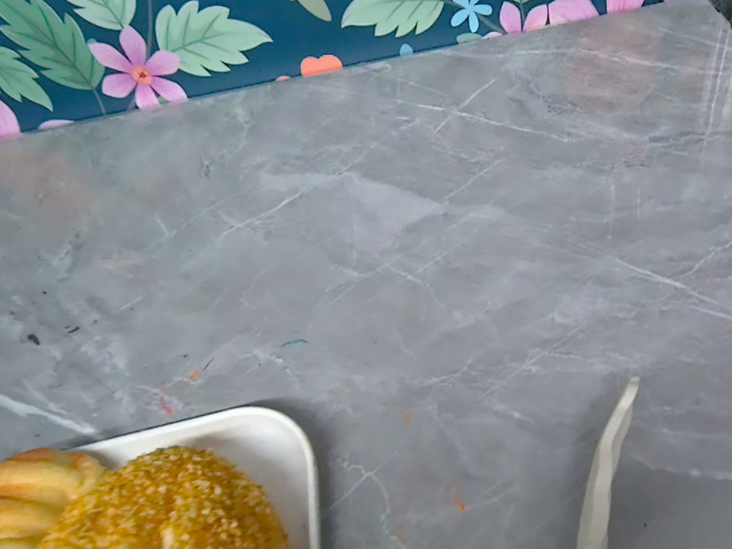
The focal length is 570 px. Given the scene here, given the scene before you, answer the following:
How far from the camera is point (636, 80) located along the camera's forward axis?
364 millimetres

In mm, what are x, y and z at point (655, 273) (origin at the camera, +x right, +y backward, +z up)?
(145, -263, 2)

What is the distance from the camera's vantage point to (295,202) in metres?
0.369

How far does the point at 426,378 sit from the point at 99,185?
0.273 m

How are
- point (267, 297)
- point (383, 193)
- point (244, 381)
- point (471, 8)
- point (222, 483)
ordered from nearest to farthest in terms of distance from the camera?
1. point (222, 483)
2. point (244, 381)
3. point (267, 297)
4. point (383, 193)
5. point (471, 8)

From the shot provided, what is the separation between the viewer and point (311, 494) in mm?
223

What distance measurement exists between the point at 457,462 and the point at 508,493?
0.025 m

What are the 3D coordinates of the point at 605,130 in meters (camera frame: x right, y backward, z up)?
(0.150, -0.341, 0.085)

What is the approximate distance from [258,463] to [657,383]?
17.7 cm

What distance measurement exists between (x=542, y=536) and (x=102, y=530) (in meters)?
0.150

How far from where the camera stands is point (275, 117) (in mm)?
434

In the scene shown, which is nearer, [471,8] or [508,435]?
[508,435]

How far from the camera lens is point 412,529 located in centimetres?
21.8

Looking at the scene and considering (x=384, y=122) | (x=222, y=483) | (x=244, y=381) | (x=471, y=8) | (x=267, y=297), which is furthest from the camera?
(x=471, y=8)

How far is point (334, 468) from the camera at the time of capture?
245 mm

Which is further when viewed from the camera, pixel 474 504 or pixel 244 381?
pixel 244 381

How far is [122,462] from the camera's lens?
27.3cm

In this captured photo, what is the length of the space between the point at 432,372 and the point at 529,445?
5.8 centimetres

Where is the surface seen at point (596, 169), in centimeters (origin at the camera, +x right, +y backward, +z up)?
(13.6, -32.0, 5.8)

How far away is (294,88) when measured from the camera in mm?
453

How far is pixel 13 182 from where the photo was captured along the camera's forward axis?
0.455m

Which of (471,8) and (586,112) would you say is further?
(471,8)

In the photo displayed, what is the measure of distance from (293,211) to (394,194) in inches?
2.41
